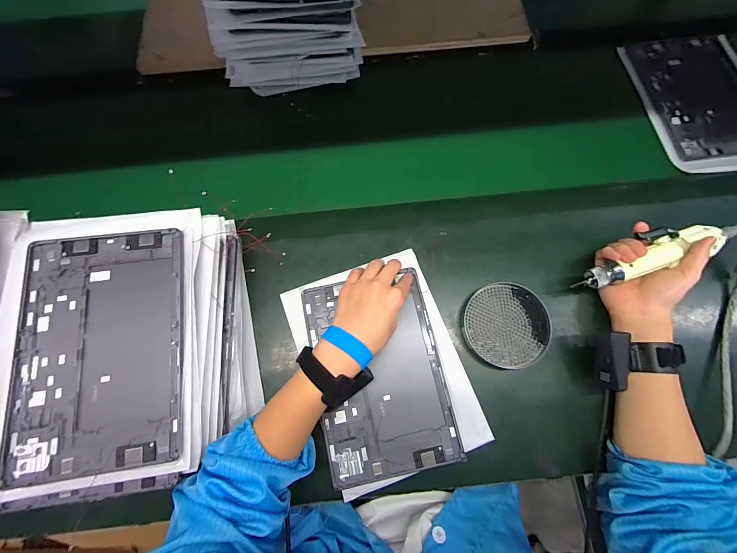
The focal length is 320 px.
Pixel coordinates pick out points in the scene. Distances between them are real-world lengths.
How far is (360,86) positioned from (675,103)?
547 millimetres

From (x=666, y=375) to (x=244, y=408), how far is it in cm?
50.7

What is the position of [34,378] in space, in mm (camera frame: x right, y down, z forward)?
(-349, 106, 337)

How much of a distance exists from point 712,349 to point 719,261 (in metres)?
0.134

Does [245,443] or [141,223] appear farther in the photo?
[141,223]

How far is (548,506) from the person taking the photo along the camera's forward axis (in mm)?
995

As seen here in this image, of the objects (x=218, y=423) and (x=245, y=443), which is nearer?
(x=245, y=443)

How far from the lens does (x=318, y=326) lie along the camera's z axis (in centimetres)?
44.8

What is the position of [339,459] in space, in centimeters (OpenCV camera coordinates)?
(-3.7, 22.9, 40.4)

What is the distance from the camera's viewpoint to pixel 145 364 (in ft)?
1.146

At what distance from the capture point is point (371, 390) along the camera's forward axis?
1.403ft

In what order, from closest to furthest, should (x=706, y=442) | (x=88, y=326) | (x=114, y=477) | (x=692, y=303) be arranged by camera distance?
(x=114, y=477) < (x=88, y=326) < (x=706, y=442) < (x=692, y=303)

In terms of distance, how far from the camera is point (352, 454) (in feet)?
1.337

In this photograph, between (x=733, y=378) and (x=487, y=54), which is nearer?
(x=733, y=378)

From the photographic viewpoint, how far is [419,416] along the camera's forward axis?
0.418m

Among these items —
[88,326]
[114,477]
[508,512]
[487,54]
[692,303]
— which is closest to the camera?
[114,477]

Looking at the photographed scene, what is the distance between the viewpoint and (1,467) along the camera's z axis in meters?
0.306

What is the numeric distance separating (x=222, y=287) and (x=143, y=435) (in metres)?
0.175

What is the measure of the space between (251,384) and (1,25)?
120.0cm

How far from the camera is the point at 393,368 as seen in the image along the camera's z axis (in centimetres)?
43.5

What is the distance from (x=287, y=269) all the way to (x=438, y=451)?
315 millimetres

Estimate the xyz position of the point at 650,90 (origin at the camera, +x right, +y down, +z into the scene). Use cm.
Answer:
(48.7, -32.3, 56.0)

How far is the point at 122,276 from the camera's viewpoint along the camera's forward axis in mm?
377
